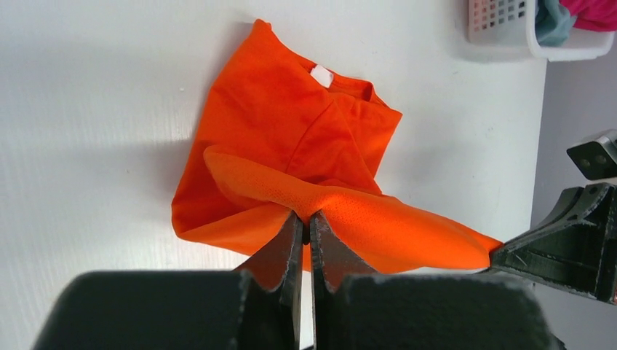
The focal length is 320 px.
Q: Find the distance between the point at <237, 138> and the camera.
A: Close to 31.1 cm.
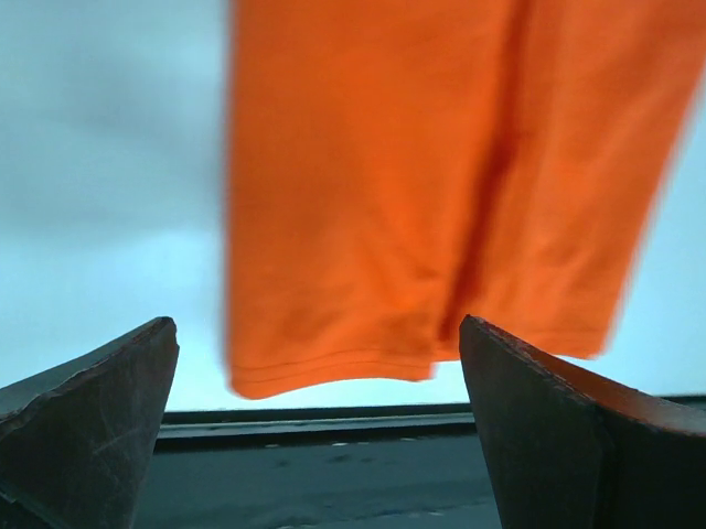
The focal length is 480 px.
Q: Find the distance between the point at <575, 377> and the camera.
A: Close to 9.7 cm.
